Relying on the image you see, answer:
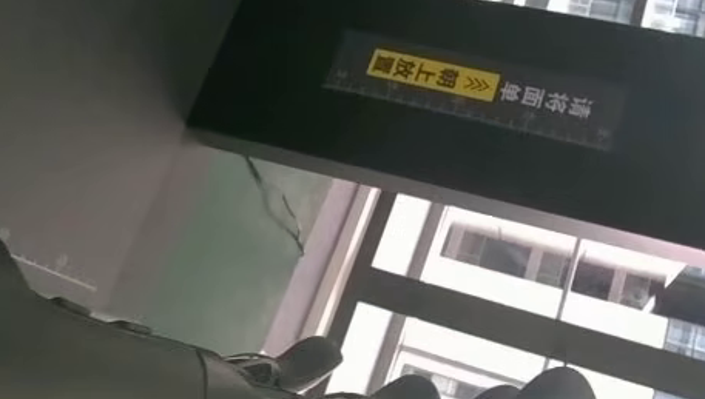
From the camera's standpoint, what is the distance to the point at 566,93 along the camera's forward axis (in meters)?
0.413

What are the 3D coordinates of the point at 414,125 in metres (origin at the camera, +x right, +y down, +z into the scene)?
(0.042, -0.048, 0.436)

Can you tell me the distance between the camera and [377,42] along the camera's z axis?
1.528 feet

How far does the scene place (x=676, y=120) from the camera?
1.270 ft

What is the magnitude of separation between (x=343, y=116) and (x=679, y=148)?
0.706 feet

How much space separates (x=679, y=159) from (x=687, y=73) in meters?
0.058

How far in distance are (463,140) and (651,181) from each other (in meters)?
0.118

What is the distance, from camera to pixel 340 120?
0.453 meters

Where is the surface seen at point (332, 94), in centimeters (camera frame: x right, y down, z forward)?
(-1.2, -7.1, 46.2)

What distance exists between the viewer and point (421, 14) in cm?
46.3

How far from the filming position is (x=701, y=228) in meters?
0.364

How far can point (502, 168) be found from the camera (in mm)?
410

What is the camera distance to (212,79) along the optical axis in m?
0.495
